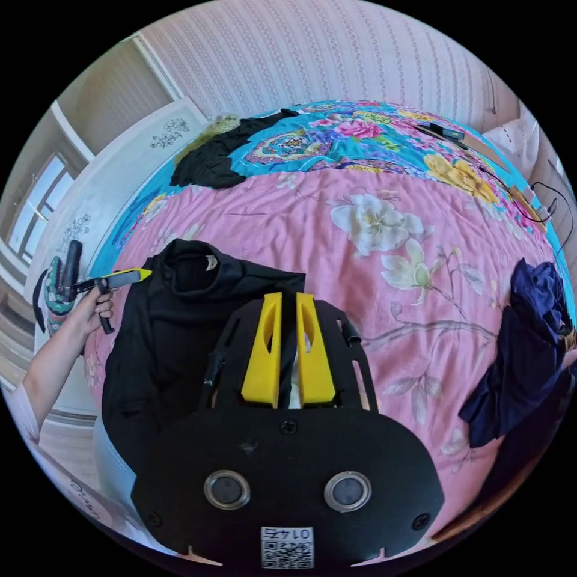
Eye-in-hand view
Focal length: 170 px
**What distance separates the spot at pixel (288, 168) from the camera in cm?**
33.4 cm

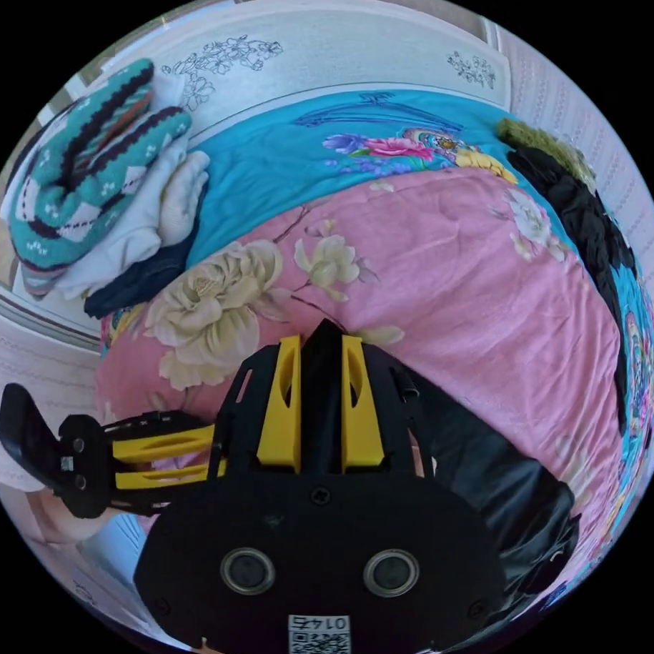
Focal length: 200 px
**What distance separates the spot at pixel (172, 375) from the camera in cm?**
17.1 cm

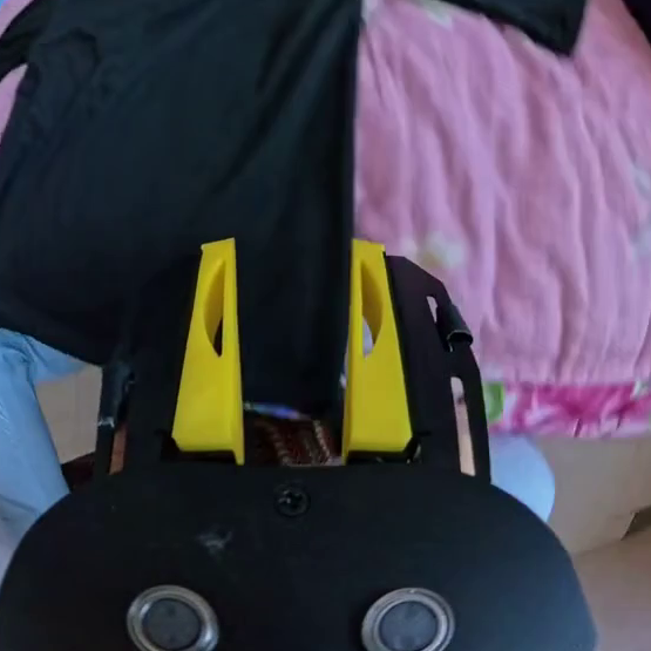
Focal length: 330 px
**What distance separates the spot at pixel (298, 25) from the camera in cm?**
20.4 cm

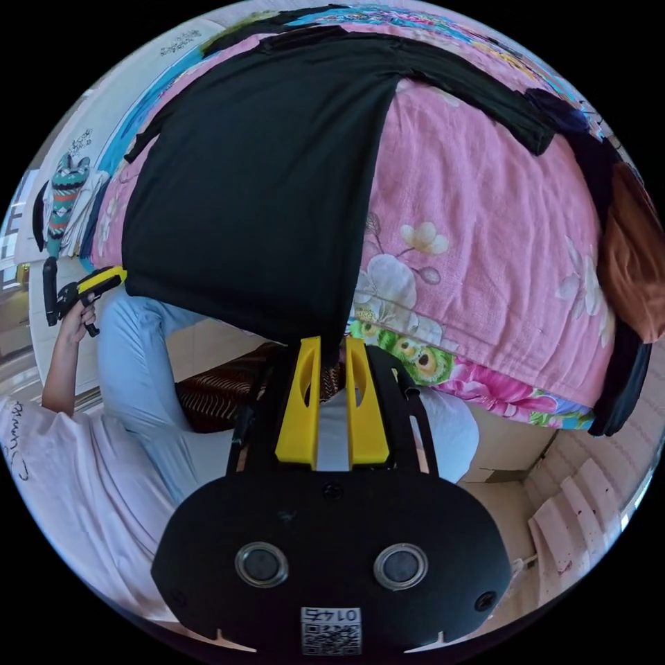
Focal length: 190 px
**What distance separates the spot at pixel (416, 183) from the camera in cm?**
13.4 cm

